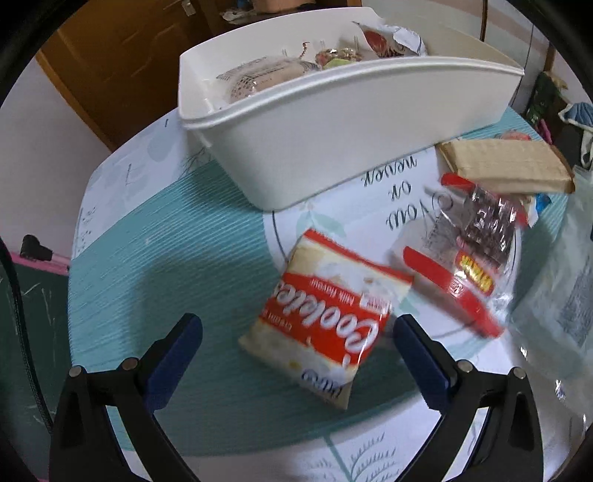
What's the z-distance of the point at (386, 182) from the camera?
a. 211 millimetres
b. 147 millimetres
b
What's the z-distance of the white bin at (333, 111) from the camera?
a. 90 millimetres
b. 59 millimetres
a
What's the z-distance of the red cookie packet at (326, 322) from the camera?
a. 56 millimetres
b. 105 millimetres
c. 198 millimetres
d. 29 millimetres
b
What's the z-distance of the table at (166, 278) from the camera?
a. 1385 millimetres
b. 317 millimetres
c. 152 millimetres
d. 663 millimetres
c
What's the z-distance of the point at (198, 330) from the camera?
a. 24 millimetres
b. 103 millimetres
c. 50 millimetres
b
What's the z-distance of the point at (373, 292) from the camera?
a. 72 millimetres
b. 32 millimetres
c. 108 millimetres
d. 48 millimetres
c
